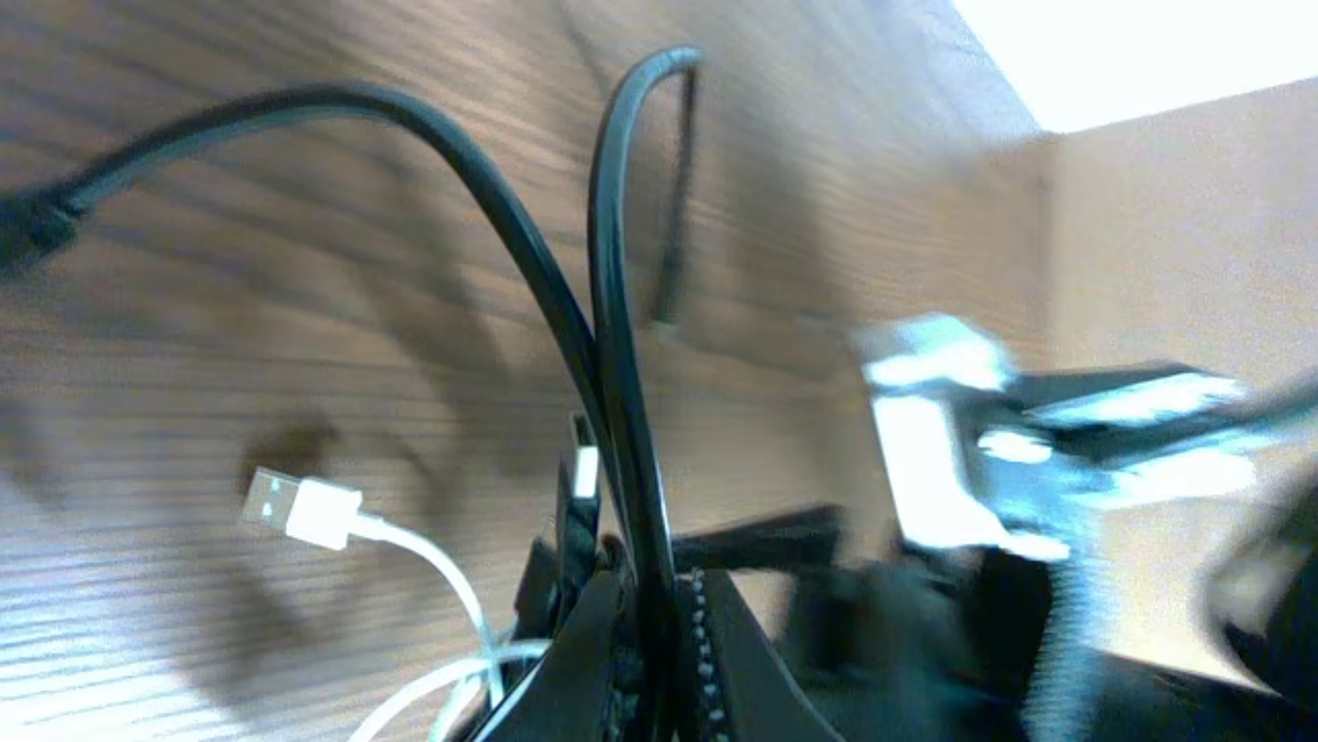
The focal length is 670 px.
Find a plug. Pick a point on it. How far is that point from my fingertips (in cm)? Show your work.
Where the fingertips would meet: pixel (656, 608), depth: about 9.5 cm
Plug: pixel (309, 506), depth: about 18.2 cm
Ahead = object depth - fingertip depth = 18.2 - 9.5 = 8.7 cm
Right of the fingertips: about -9.6 cm
Down from the fingertips: about 0.3 cm
Distance = sqrt(ahead^2 + right^2 + down^2) = sqrt(8.7^2 + (-9.6)^2 + 0.3^2) = 13.0 cm
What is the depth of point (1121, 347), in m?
0.727
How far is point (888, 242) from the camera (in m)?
0.463
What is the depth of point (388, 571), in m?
0.200
